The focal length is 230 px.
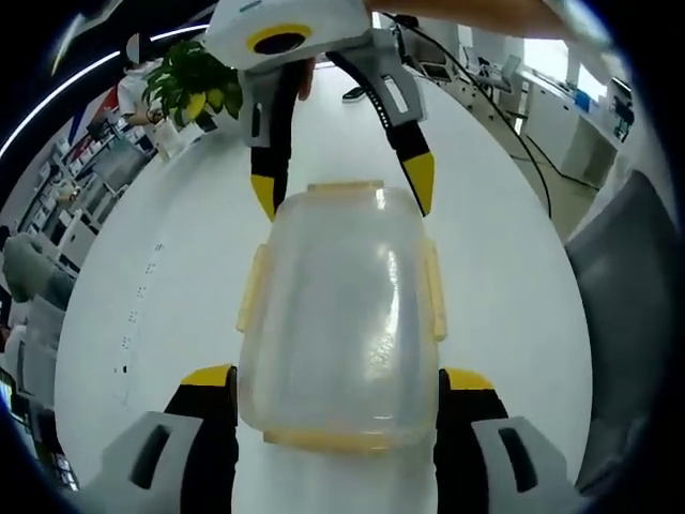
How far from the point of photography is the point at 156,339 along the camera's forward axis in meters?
0.21

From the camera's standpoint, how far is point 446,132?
34.1cm

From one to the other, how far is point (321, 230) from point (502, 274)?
0.18 metres

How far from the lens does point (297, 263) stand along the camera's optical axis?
136 mm

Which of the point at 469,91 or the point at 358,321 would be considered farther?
the point at 469,91

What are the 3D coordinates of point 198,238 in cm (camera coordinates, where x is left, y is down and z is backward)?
(20.9, -4.0, -28.9)

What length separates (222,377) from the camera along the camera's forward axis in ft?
0.28

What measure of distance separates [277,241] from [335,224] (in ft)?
0.13

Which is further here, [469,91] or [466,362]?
[469,91]

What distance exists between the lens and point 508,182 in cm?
25.2

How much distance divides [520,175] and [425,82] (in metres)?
0.58

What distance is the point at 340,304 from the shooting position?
0.12m

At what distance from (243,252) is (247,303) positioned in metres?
0.15

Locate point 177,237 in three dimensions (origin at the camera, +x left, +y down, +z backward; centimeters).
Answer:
(26.8, -4.7, -30.4)

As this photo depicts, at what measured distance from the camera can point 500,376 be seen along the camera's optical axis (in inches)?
5.50

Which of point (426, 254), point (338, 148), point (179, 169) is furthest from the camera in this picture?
point (179, 169)

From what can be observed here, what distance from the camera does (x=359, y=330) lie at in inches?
4.23
